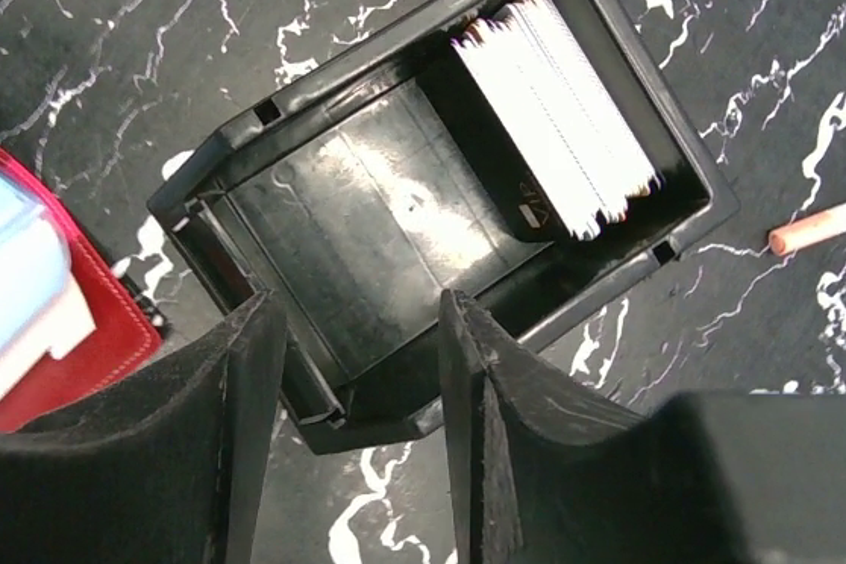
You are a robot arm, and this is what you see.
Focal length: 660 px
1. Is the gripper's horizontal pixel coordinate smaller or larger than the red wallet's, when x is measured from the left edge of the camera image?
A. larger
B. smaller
A
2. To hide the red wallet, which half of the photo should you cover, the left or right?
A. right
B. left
B
